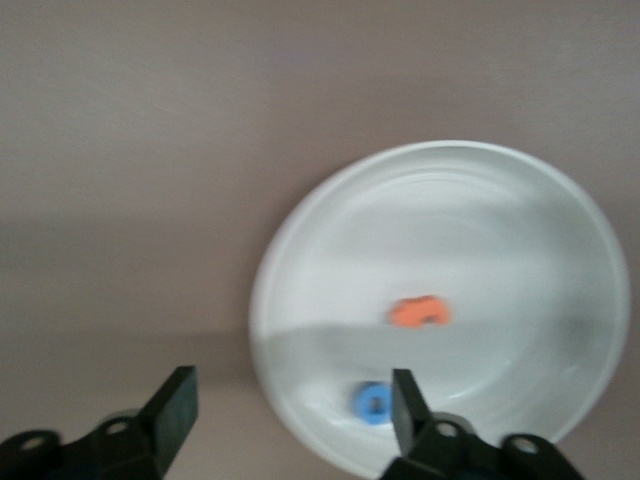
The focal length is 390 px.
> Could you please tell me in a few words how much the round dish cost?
Sorry, the photo can't show that.
> Give the depth of the spot at column 250, row 318 relative to the camera. Use centimeters. Leave out the unit.
23
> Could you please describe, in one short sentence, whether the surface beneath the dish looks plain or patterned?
It looks plain and brownish, with some soft bands of shadow.
> Estimate how far from the lens the spot at column 102, row 340 is. Use centimeters. Leave out the unit.
23
> What's the camera's distance to the beige plate near column 500, row 200? Use centimeters. Leave out the unit.
21
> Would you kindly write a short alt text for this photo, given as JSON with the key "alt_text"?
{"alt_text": "A white plate holding a small orange object and a small blue object, with dark gripper fingers at the bottom edge."}
> Need depth of the spot at column 397, row 104 from the camera. Use centimeters. Leave out the unit.
21
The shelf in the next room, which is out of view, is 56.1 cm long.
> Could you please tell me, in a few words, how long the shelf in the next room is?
It is 56.1 cm long.
